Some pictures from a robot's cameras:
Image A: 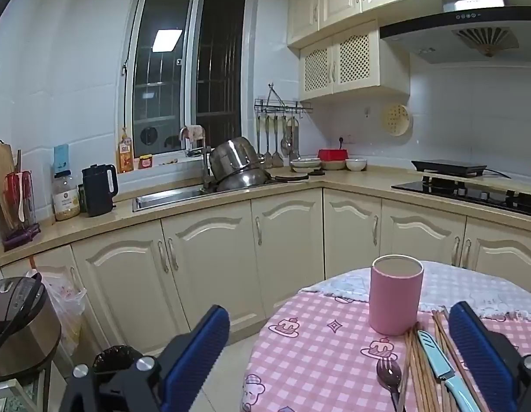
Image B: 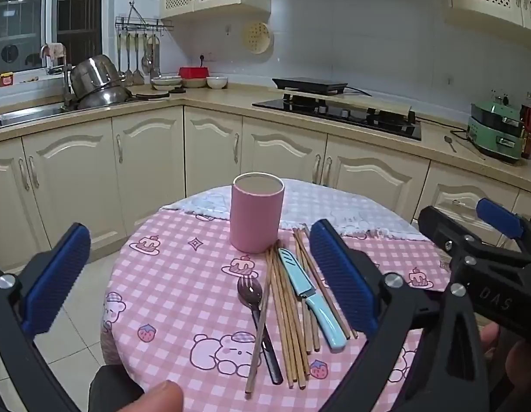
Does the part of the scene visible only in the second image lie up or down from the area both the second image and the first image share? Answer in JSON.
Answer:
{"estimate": "down"}
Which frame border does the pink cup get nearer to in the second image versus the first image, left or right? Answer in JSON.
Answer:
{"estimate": "left"}
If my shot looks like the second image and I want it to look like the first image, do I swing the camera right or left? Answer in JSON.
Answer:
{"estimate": "left"}
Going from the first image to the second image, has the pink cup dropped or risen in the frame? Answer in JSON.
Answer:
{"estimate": "risen"}
